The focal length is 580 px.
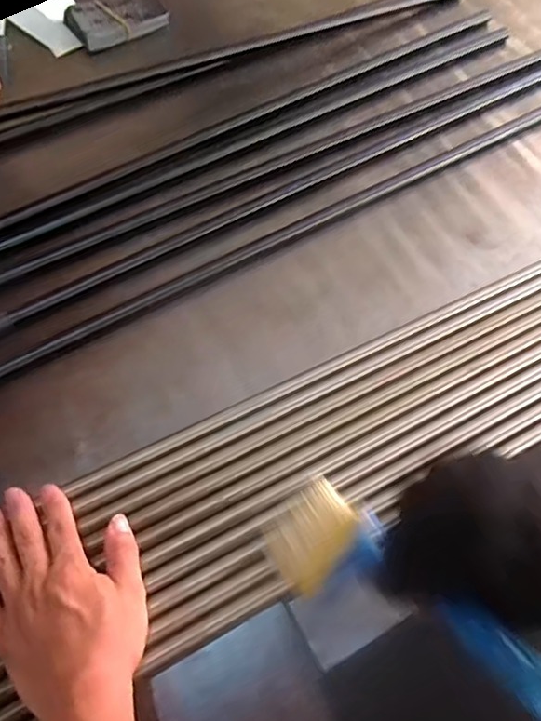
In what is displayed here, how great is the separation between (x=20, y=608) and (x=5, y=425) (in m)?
0.17

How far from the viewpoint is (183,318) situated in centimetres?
58.0

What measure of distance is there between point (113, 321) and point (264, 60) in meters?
0.38

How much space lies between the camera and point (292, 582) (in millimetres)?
458

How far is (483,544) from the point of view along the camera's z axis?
309 millimetres

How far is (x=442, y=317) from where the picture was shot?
1.931ft

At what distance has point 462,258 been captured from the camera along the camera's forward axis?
2.041 feet

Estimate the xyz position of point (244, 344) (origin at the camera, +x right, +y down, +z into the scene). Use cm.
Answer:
(-2.6, -1.6, 57.2)

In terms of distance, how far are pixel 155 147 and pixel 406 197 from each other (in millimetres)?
304

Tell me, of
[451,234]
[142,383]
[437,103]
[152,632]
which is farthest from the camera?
[437,103]

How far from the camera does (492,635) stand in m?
0.29

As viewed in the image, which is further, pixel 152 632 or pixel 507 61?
pixel 507 61

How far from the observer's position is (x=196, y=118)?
69.8cm

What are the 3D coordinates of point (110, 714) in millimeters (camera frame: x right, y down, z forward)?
(-99, 219, 365)

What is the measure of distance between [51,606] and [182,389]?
213 mm

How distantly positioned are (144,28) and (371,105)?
0.33 meters

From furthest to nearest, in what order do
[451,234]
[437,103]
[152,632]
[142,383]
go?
[437,103] > [451,234] > [142,383] > [152,632]

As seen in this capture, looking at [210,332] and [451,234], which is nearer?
[210,332]

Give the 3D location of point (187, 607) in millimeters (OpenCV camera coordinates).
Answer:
(-64, 190, 451)

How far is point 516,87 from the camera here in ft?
2.50

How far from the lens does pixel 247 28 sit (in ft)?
2.75

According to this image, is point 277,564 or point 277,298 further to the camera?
point 277,298

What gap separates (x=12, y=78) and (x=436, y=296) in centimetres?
60.0
